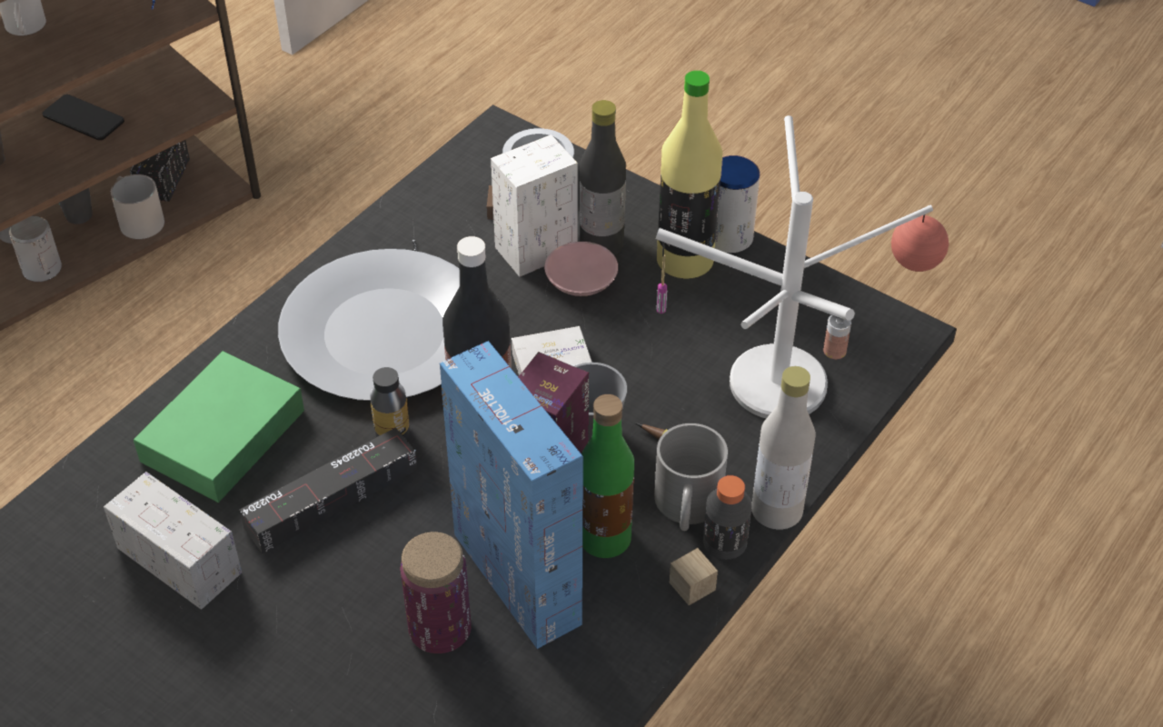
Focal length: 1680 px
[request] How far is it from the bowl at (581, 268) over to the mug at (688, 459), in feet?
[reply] ~1.2 feet
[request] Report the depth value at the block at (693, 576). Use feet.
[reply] The camera is 6.1 feet from the block at (693, 576).
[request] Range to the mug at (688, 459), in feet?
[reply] Around 6.5 feet.
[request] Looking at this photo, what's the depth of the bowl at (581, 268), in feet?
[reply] Its depth is about 7.3 feet.
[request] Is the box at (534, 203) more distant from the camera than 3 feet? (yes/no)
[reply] Yes
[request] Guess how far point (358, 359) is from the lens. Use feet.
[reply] 6.9 feet or so.
